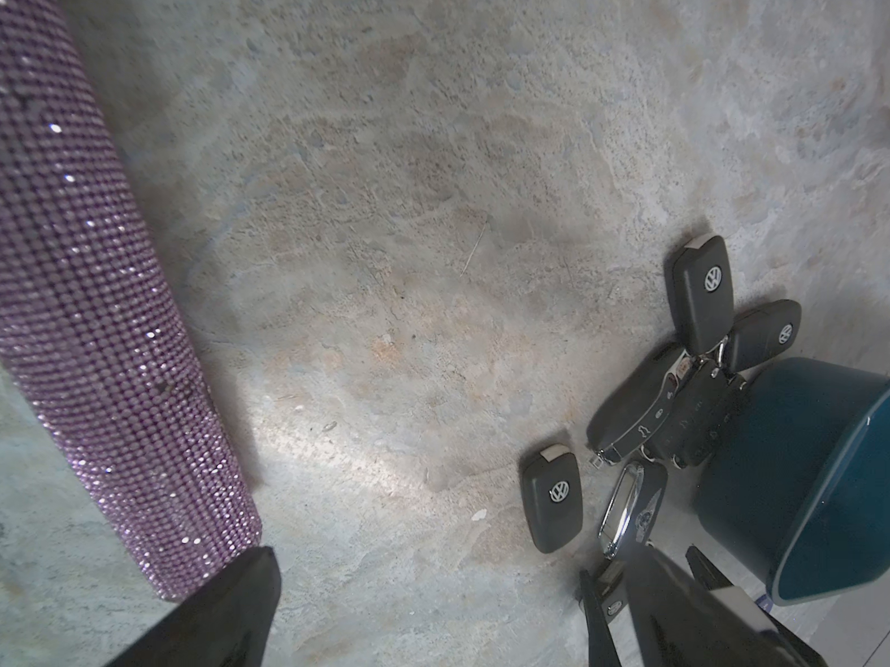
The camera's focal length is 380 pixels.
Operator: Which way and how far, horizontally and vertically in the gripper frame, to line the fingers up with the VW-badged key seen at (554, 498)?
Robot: 5.4 cm to the right, 7.3 cm down.
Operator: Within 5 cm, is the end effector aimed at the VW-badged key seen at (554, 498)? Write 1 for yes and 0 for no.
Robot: 0
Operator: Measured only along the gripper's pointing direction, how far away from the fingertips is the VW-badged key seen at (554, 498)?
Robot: 8.5 cm.
